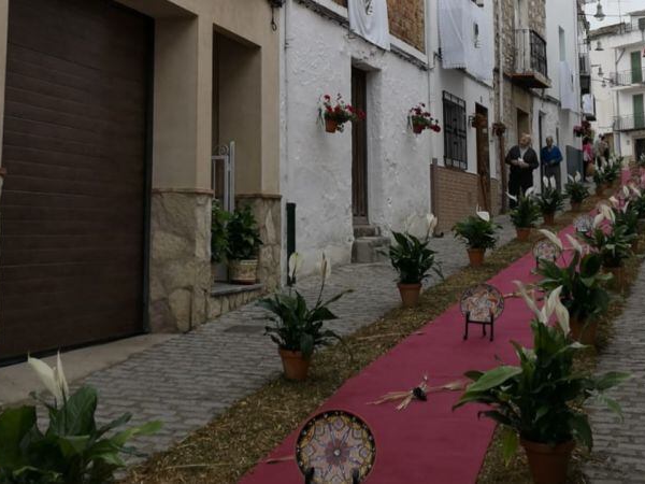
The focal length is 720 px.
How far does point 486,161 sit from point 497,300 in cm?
1152

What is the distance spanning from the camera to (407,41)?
12650mm

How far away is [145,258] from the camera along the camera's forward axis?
691 centimetres

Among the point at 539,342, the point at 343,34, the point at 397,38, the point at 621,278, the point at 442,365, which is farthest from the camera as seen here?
the point at 397,38

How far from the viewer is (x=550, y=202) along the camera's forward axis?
13737mm

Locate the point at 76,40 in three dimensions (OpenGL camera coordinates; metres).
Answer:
(-2.10, 1.73, -6.08)

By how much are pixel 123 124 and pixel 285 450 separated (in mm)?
4021

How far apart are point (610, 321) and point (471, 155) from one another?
9.68 metres

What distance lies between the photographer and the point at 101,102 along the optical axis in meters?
6.39

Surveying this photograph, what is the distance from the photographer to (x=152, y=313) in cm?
684

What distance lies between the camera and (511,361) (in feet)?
16.7

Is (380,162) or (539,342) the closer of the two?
(539,342)

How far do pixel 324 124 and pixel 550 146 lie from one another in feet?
33.6

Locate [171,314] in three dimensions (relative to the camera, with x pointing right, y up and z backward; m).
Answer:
(-1.43, -0.69, -6.77)

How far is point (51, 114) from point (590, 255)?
433cm

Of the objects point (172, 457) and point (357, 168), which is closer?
point (172, 457)

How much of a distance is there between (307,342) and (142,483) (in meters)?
1.67

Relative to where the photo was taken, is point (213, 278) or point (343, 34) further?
point (343, 34)

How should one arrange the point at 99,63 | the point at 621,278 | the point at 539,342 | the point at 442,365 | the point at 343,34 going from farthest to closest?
the point at 343,34 → the point at 621,278 → the point at 99,63 → the point at 442,365 → the point at 539,342

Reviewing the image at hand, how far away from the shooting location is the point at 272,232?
8.34 m

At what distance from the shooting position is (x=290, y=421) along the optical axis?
166 inches

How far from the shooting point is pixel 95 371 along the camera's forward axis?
5410 millimetres

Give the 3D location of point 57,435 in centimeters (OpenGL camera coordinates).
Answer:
(-91, -66, -243)
